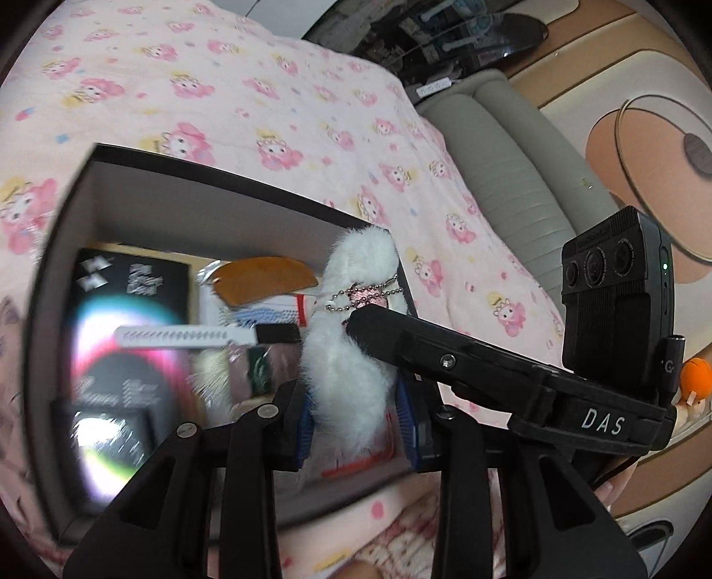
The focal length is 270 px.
If I'm looking through this camera, how far away is the open dark box at column 223, row 174?
I'd say 17.5 cm.
What's the length of the vector from the white strip at column 187, row 336 to the black booklet at column 129, row 312?
approx 4.9 cm
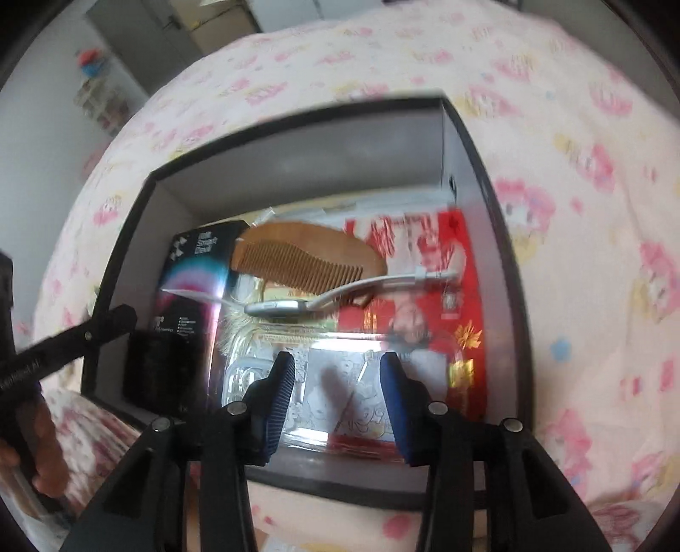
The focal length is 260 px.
If I'm looking through this camera, how far away is the white watch at column 297, row 303?
I'd say 17.0 cm.
What's the length of the vector from pixel column 309, row 451 to the white watch at column 297, row 303?
approx 9.6 cm
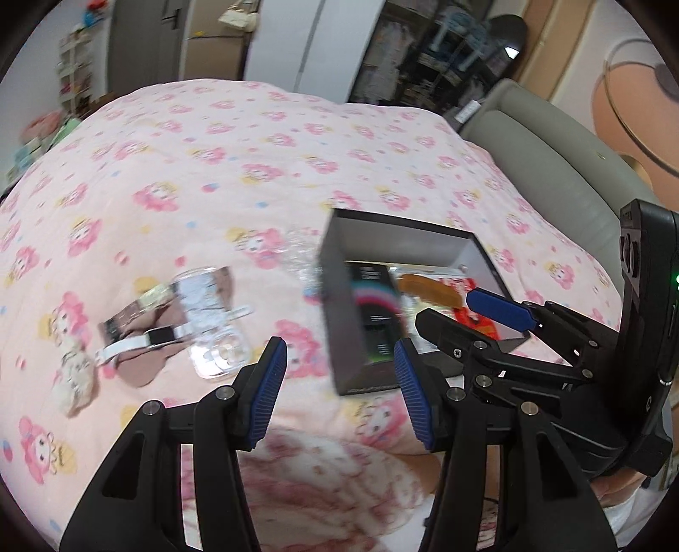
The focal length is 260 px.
If I'm looking through this camera, how far away is the white-strapped watch at column 140, row 340?
I'd say 25.8 cm.
What's the length of the vector from the orange comb at column 429, row 289 to the dark open box at column 340, row 306?
approx 17.6 cm
